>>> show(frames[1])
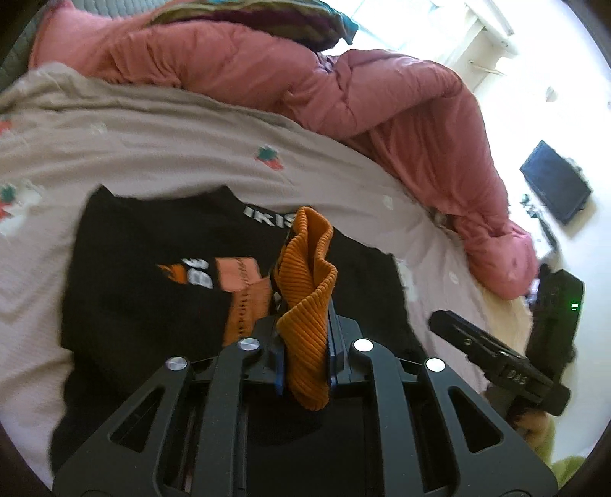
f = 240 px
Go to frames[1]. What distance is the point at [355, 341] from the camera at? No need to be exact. ~8 centimeters.
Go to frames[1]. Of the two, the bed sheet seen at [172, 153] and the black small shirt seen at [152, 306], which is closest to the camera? The black small shirt.
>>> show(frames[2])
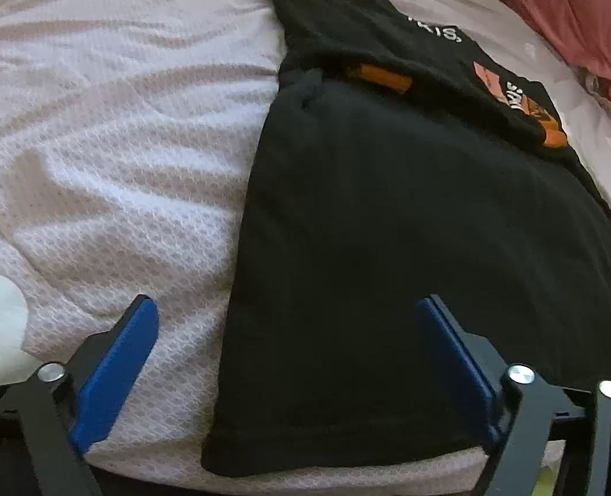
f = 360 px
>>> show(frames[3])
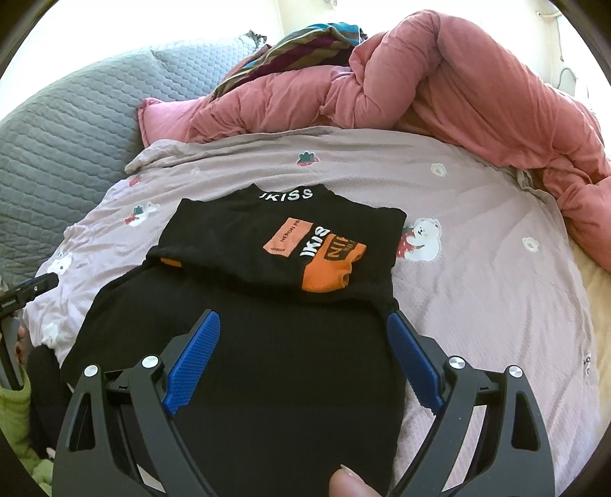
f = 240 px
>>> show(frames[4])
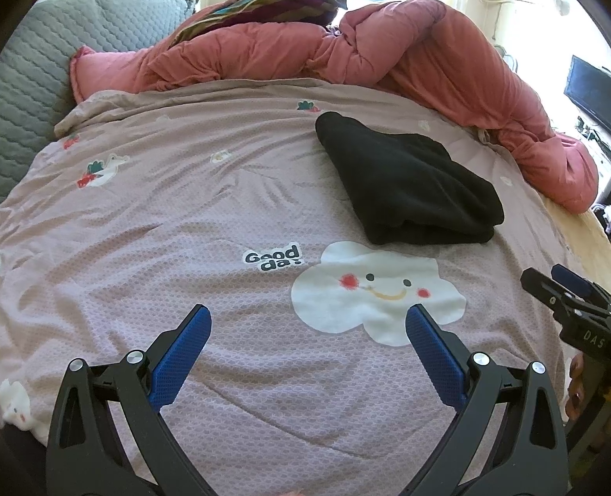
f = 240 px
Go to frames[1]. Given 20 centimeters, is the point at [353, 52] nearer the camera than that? No.
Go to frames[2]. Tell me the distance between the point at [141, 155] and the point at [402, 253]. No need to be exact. ~13 centimeters.
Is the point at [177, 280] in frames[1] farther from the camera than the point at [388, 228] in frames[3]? No.
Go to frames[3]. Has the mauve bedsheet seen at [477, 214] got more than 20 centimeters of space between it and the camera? Yes.
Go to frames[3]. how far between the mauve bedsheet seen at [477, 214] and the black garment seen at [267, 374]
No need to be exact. ~38 centimeters.
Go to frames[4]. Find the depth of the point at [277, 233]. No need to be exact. ~22 centimeters.
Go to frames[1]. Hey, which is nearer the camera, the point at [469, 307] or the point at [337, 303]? The point at [337, 303].
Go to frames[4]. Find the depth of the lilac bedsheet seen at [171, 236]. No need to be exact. ~21 centimeters.
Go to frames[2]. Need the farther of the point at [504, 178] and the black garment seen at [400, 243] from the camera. The point at [504, 178].
